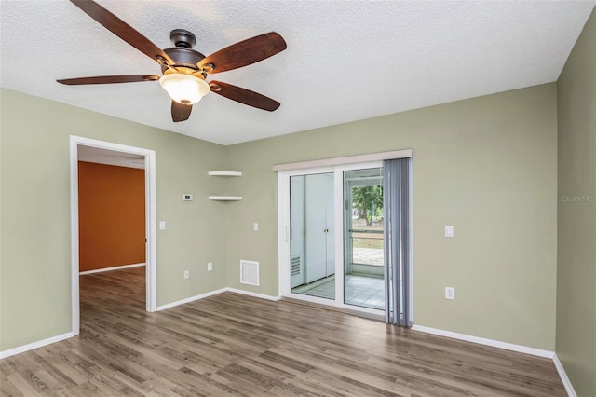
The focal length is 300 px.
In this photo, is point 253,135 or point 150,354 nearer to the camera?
point 150,354

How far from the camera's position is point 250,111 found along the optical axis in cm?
345

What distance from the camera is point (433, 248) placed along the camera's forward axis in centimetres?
329

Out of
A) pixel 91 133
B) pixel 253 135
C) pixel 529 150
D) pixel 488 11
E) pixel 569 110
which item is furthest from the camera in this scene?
pixel 253 135

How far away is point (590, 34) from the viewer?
1.80m

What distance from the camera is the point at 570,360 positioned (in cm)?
224

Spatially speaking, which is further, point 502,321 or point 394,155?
point 394,155

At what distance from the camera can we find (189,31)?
1.92 metres

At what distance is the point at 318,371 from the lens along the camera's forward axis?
2.53 meters

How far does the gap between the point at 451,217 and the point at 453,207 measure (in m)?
0.11

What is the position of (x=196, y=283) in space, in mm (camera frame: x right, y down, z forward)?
(-1534, 1294, 4594)

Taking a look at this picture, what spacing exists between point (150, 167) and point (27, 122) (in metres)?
1.32

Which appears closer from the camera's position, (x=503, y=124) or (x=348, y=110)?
(x=503, y=124)

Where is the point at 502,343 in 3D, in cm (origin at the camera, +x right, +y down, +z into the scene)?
(196, 139, 290)

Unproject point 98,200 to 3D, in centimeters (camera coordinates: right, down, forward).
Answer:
(-442, 5, 670)

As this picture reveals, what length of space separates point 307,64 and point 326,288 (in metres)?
3.12

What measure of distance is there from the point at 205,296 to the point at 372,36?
419 centimetres

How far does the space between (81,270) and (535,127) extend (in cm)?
798

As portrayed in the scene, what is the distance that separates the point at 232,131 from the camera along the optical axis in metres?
4.32

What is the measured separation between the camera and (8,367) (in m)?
2.61

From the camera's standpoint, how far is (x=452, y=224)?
3188 mm

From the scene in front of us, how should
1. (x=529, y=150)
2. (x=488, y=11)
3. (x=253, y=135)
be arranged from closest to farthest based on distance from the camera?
(x=488, y=11) → (x=529, y=150) → (x=253, y=135)

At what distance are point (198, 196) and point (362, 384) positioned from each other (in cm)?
341
